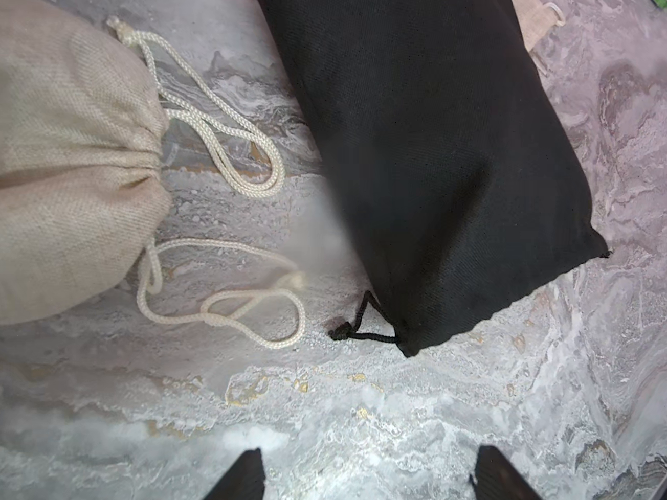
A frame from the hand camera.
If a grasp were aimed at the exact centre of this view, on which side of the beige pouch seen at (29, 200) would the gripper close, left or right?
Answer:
right
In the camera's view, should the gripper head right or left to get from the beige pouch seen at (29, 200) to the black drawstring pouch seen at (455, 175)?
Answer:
right
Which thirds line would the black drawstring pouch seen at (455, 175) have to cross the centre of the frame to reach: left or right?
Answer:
left
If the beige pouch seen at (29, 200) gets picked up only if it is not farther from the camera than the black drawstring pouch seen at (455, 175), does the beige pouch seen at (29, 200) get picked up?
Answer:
yes
